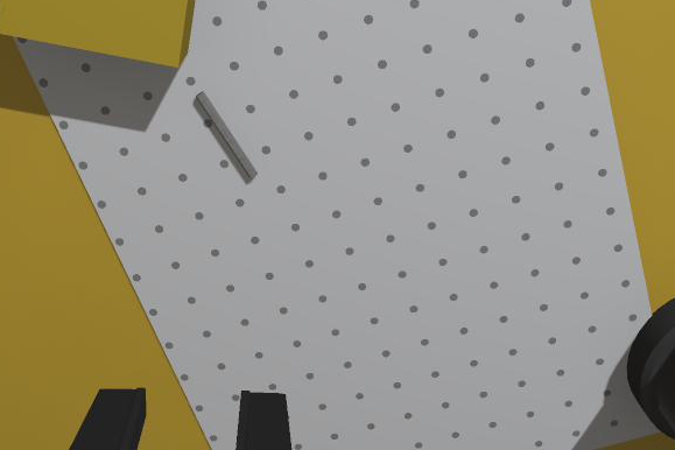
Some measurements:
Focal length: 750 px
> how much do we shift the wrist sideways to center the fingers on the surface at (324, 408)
Right: 0.038m
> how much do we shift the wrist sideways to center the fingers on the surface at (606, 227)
Right: 0.179m
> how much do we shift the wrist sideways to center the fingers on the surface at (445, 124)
Right: 0.094m
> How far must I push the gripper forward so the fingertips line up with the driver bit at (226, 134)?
~0.209m
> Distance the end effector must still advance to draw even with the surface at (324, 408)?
~0.211m
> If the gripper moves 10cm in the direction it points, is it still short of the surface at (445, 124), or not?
Yes
